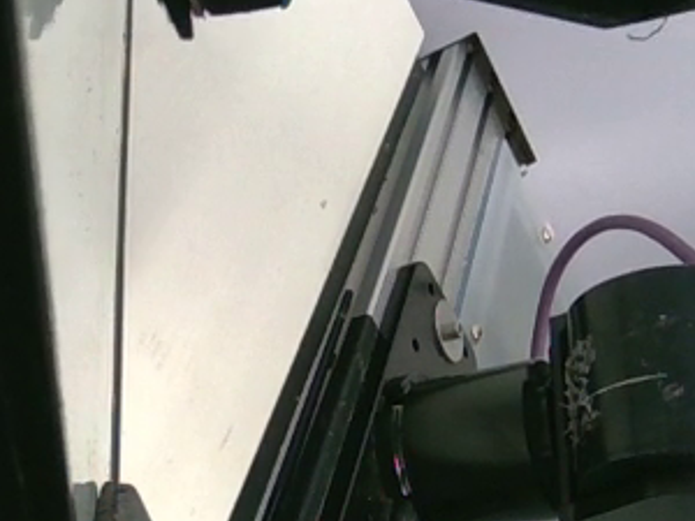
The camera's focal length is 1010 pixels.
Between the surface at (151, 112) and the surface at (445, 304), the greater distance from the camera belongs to the surface at (445, 304).
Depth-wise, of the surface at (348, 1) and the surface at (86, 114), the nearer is the surface at (86, 114).
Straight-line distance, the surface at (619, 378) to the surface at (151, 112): 17.3 centimeters.
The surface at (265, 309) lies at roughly 37.1 centimeters from the camera.
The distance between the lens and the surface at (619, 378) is 34.1 centimeters.
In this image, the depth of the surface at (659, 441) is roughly 32.6 centimeters.
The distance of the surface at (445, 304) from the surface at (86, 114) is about 23.8 centimeters.
